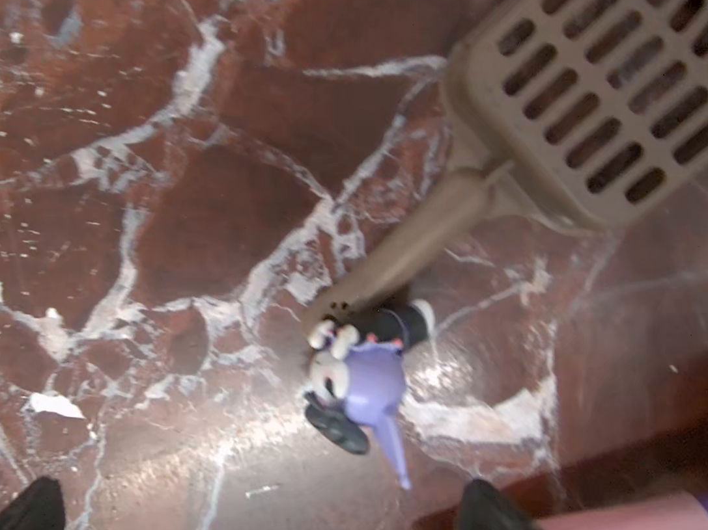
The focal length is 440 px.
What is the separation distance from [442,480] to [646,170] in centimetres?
13.8

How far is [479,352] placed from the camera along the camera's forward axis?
20.3 cm

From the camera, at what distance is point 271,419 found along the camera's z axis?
198 millimetres

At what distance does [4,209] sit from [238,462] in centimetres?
15.5

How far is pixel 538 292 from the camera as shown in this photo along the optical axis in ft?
0.66

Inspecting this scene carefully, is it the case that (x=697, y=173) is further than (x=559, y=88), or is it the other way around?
(x=697, y=173)

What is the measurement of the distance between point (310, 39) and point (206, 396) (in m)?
0.15

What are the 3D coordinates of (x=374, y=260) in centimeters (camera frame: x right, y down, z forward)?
(0.6, -0.2, 18.9)

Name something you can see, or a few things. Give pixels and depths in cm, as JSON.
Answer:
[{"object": "brown slotted scoop", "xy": [613, 65], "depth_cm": 17.3}]

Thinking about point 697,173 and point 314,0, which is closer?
point 314,0

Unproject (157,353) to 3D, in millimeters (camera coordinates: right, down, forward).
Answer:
(-91, 39, 189)

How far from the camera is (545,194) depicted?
7.21 inches

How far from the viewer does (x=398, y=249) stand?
0.618ft

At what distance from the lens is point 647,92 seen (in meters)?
0.18

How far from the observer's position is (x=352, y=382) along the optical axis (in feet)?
0.52

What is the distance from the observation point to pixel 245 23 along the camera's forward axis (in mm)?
176

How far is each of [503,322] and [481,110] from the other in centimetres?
8.2
